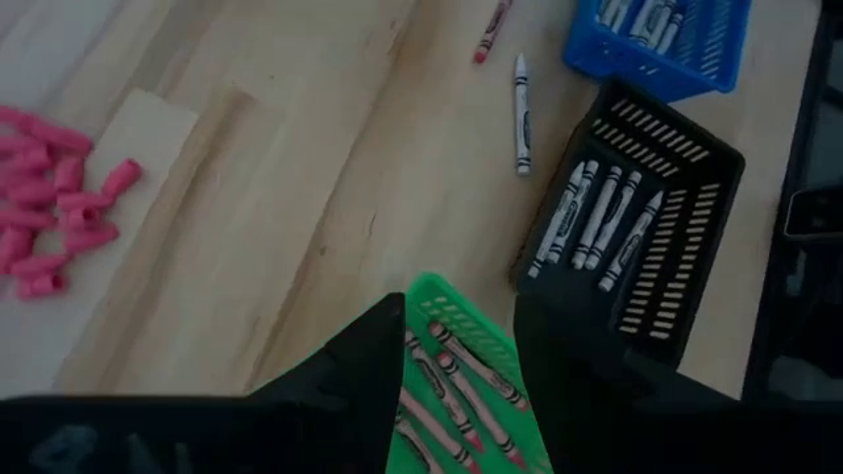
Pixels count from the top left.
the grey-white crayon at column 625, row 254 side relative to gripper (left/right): right
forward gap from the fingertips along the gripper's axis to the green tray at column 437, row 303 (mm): 119
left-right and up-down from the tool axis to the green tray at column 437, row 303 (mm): left 3, down 60
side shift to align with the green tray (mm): left 3
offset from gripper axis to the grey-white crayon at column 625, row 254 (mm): right 131, down 56
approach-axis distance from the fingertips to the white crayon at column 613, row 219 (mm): 195
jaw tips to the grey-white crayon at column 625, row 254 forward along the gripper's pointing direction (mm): 183
